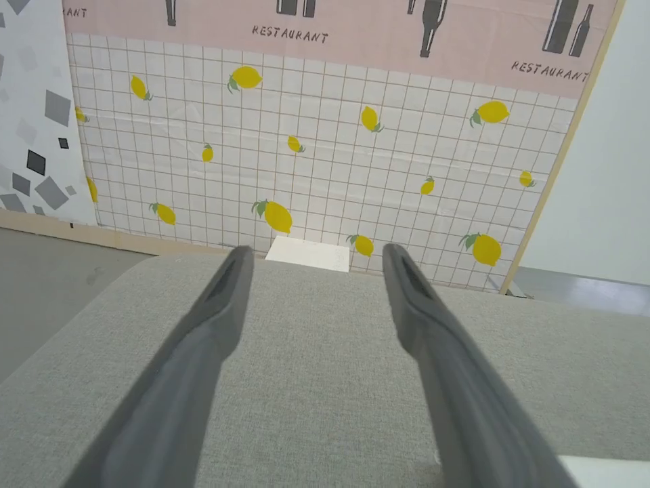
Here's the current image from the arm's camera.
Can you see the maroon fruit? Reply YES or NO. NO
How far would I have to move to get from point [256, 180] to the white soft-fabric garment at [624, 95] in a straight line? I can't see the white soft-fabric garment here.
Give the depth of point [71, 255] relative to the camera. Roughly 103.0cm.
